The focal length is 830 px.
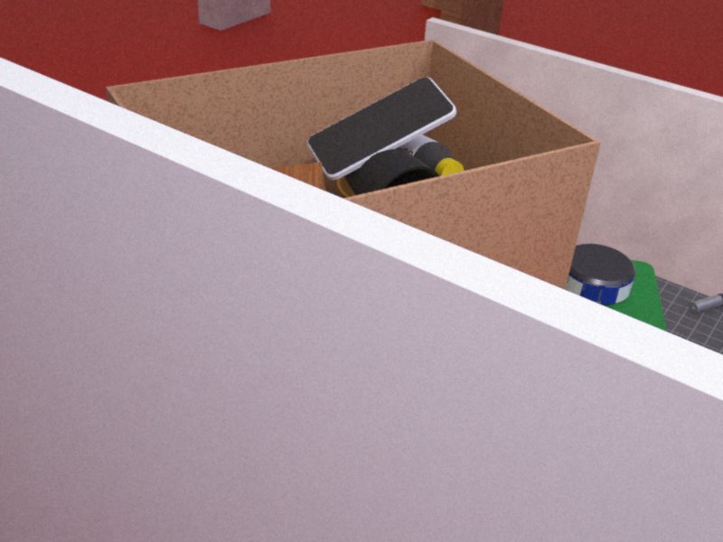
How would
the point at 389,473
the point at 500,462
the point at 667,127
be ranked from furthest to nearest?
1. the point at 667,127
2. the point at 389,473
3. the point at 500,462

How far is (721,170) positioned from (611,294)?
44.1 cm

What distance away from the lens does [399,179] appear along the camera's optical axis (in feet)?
3.082

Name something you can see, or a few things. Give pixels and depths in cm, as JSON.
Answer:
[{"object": "phone", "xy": [380, 127], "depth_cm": 90.2}, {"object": "battery", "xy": [706, 303], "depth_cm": 95.6}, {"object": "can", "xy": [600, 274], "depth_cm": 95.3}]

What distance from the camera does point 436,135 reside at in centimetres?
106.0

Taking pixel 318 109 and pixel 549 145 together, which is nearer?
pixel 549 145

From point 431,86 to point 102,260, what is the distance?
59.3 cm

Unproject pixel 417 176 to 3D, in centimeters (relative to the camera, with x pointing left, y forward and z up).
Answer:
(-6.1, 91.7, 10.4)

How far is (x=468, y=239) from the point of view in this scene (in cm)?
79.3

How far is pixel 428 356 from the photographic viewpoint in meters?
0.296

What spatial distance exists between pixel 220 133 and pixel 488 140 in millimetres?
307

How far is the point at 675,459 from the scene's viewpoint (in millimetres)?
253

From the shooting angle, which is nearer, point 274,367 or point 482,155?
point 274,367

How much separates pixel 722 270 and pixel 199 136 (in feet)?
2.849

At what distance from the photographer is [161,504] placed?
482 mm

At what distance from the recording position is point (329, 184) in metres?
1.058

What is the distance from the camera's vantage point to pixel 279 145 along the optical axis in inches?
38.96

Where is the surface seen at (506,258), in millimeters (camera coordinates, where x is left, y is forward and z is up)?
(-145, 836, 12)
